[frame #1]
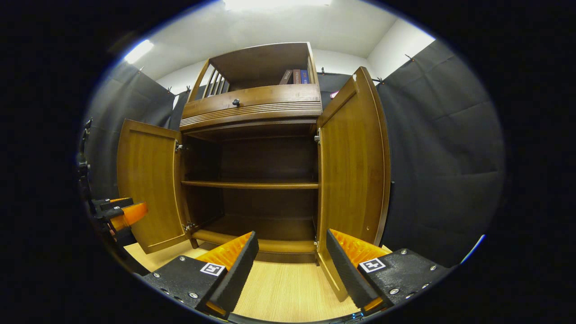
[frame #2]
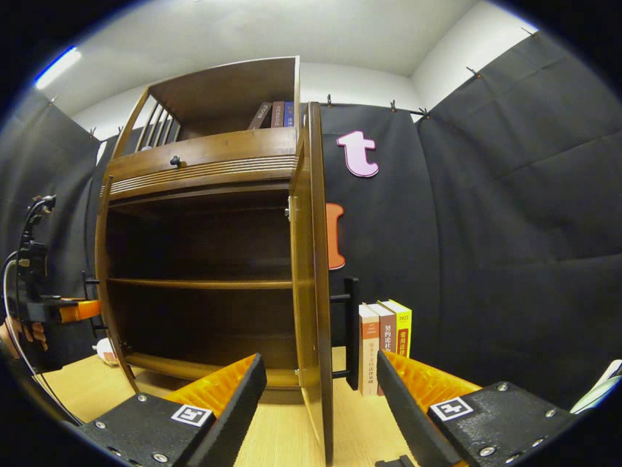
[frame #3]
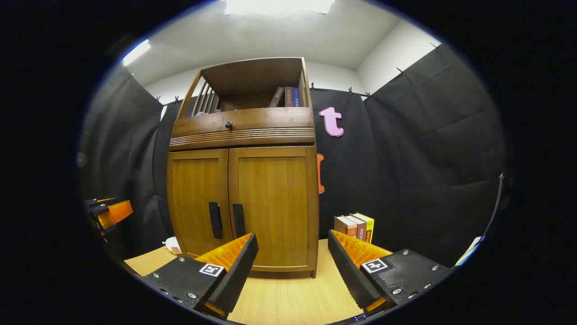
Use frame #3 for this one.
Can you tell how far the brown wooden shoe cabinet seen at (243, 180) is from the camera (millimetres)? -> It's 445 mm away.
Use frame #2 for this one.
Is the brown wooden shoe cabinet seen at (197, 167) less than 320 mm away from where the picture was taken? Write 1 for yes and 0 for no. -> 0
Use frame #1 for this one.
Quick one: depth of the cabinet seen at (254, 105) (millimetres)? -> It's 455 mm away.
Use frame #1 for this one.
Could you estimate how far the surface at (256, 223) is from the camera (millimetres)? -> The camera is 705 mm from the surface at (256, 223).
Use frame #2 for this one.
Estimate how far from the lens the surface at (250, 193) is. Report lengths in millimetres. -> It's 526 mm away.
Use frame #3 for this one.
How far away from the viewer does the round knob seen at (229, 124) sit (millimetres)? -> 447 mm from the camera.
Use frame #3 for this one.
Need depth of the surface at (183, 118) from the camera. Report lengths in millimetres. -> Depth: 500 mm.
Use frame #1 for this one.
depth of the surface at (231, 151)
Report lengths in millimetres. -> Roughly 788 mm from the viewpoint.
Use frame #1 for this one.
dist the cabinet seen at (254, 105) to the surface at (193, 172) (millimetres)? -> roughly 429 mm
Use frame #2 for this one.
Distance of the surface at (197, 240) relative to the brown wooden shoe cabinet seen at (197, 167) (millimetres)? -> I'd say 395 mm.
